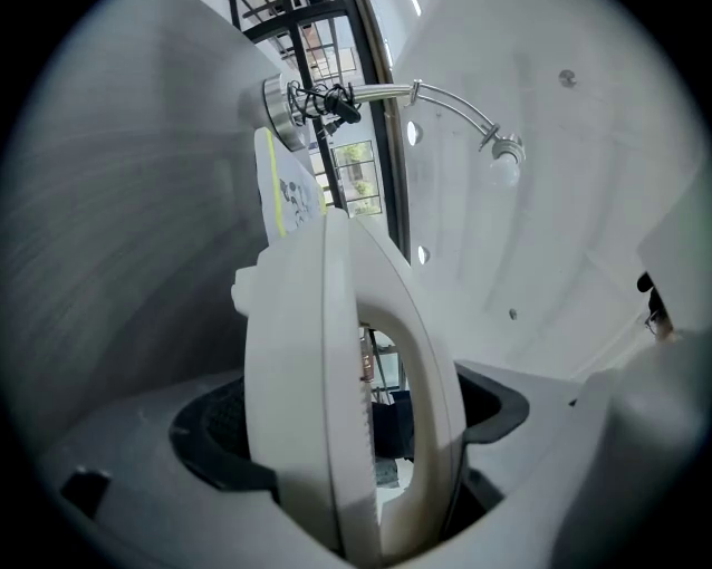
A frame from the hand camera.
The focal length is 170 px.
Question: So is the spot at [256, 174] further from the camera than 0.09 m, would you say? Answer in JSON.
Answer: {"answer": true}

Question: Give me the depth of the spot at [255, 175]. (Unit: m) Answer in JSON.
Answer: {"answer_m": 0.14}

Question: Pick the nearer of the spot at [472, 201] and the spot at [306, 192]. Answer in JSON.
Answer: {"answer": "spot at [306, 192]"}

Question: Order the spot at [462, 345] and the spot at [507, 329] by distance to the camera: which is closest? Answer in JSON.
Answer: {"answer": "spot at [507, 329]"}

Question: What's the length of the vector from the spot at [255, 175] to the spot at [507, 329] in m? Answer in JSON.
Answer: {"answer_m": 4.43}

